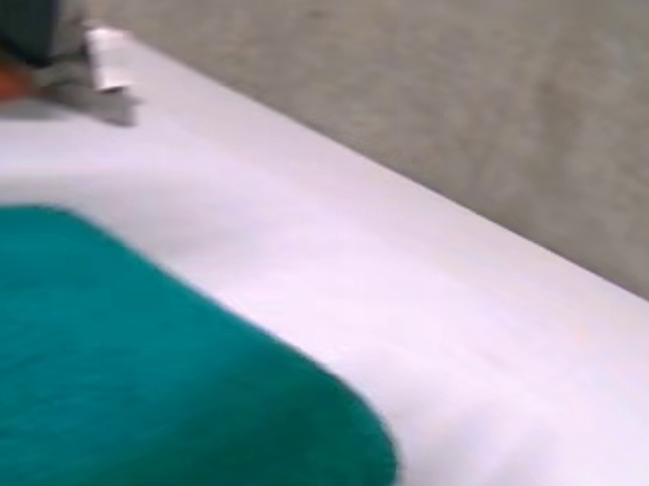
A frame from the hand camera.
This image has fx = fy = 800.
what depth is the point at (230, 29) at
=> Roughly 784 mm.
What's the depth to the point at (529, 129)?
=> The depth is 646 mm.
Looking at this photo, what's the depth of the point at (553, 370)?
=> About 423 mm from the camera.
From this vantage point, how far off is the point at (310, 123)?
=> 752 mm, roughly.
